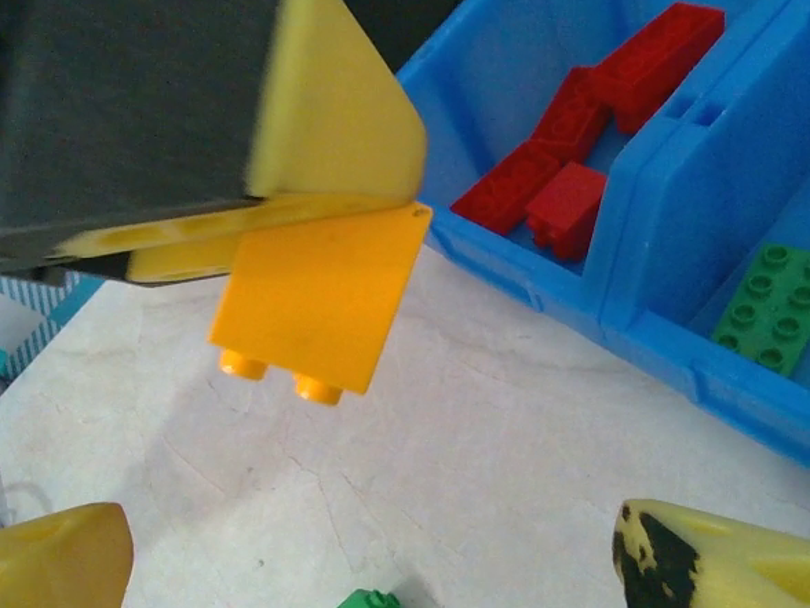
Which way, left or right, would I slide the gripper in a photo edit to move it toward the small green brick at (765, 323)?

right

Suppose the image were accidentally flipped top-to-bottom. On which side of centre would the small green brick at (765, 323) then be, right or left?

right

